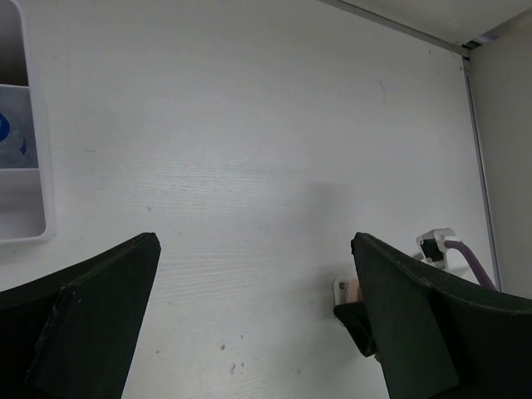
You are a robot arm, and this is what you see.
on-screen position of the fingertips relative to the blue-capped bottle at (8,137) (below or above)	Below.
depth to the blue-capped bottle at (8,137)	9 inches.
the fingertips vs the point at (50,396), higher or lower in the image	Higher.
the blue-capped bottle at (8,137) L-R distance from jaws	Left 7 inches.
